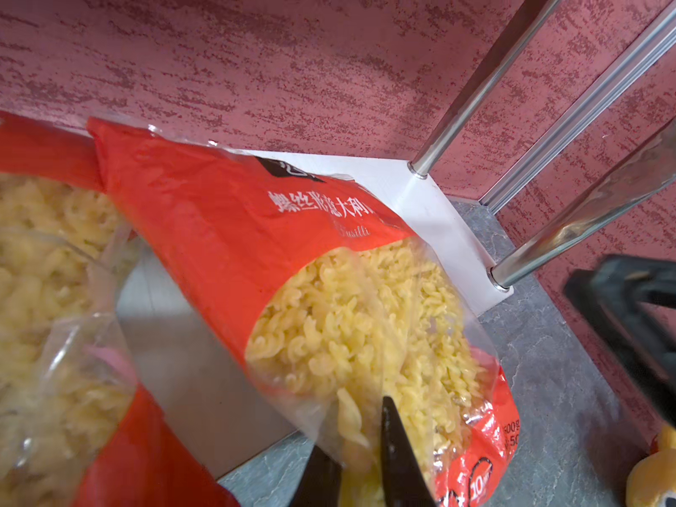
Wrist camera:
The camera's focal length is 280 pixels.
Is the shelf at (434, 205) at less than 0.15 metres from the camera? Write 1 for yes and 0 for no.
0
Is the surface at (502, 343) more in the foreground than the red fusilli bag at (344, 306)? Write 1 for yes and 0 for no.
0
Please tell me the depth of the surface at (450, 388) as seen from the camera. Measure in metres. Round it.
0.14 metres.
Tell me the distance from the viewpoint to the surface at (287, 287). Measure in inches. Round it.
4 inches.
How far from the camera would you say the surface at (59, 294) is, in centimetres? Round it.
9 centimetres.
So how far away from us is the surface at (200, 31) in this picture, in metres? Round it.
0.25 metres.
